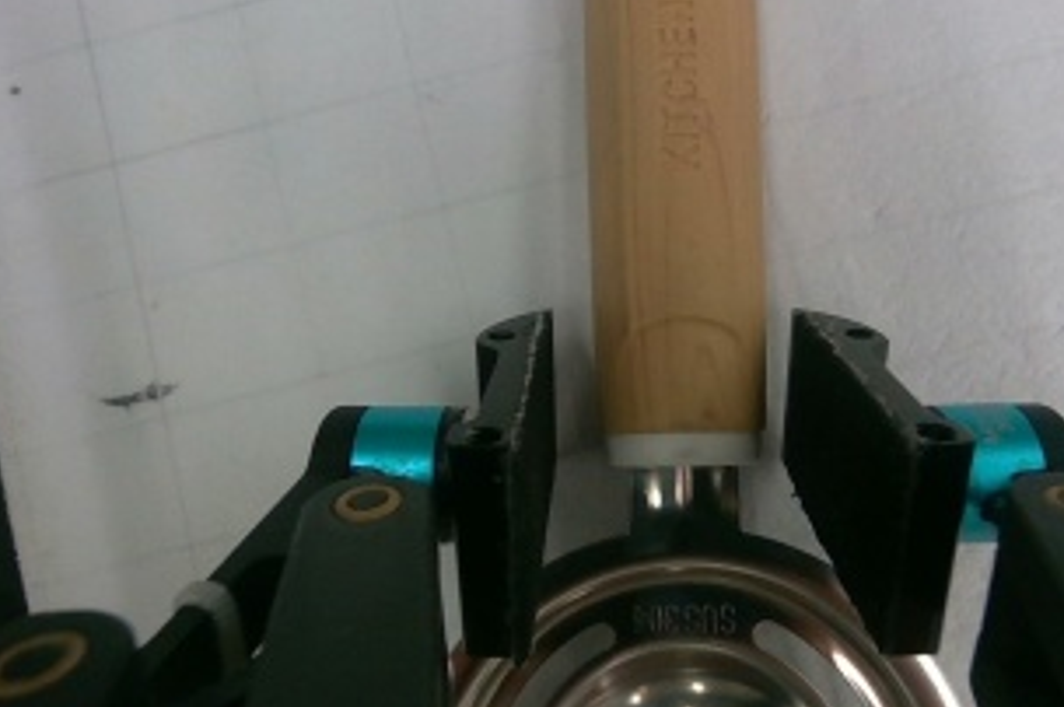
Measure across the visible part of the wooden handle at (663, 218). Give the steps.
Physical span ≈ 2.2 cm
Opposite edges: (594, 221), (761, 216)
Span in pixels = √((761 − 594)² + (221 − 216)²) = 167 px
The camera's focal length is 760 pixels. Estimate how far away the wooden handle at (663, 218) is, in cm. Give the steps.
Distance = focal length × physical span / span in pixels = 760 × 2.2 / 167 = 10.0 cm
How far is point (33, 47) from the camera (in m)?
0.12
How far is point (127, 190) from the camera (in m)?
0.12
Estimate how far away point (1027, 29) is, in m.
0.11
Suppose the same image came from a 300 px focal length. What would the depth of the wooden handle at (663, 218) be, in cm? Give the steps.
Distance = focal length × physical span / span in pixels = 300 × 2.2 / 167 = 4.0 cm
